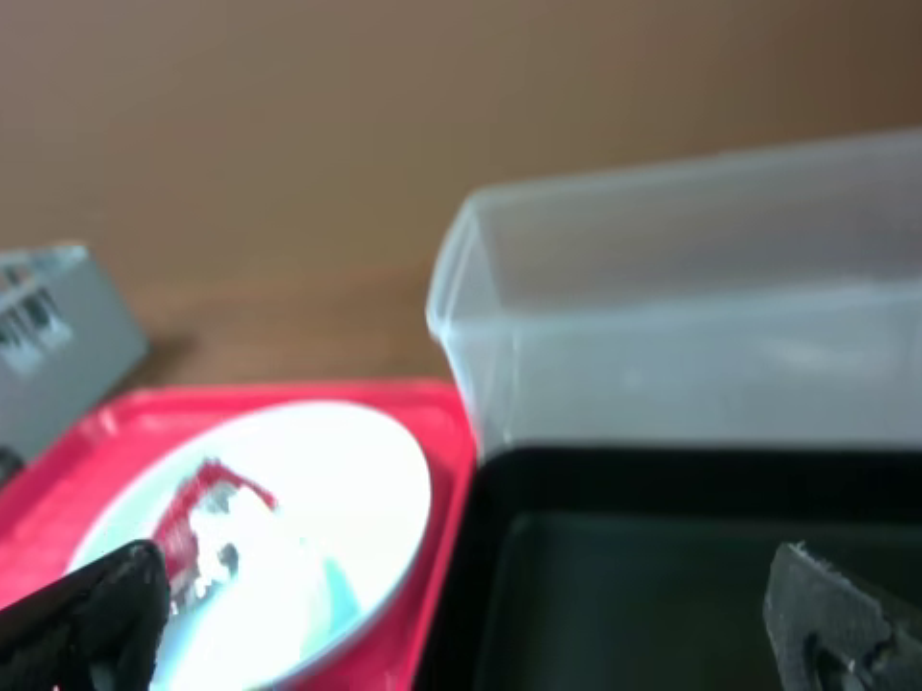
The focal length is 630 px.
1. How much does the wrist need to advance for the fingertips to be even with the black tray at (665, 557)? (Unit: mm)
It's 140mm.
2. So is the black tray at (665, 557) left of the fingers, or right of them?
I'd say right.
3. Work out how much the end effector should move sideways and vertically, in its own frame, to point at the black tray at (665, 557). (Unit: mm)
You'd move 87mm to the right and 129mm down.
